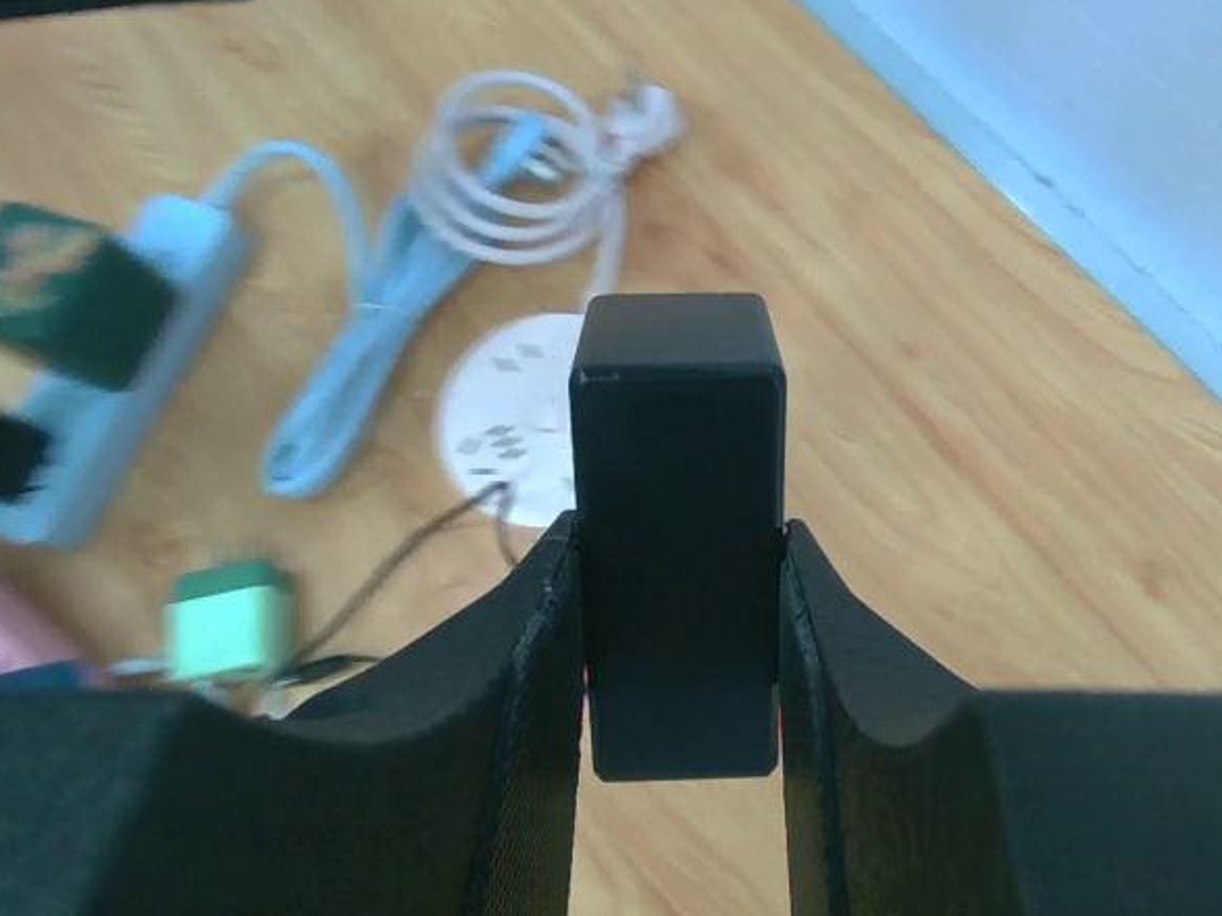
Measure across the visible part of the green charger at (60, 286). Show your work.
Physical size ≈ 6.0 cm
Opposite edges: (26, 357), (93, 222)
Size in the image = √((93 − 26)² + (357 − 222)²) = 151 px
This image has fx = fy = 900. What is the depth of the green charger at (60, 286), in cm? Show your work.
Distance = focal length × physical size / size in the image = 900 × 6.0 / 151 = 35.8 cm
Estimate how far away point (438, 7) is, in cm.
51.3
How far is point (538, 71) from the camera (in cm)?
49.7
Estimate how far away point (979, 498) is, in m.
0.413
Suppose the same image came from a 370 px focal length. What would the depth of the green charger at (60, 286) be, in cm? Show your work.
Distance = focal length × physical size / size in the image = 370 × 6.0 / 151 = 14.7 cm
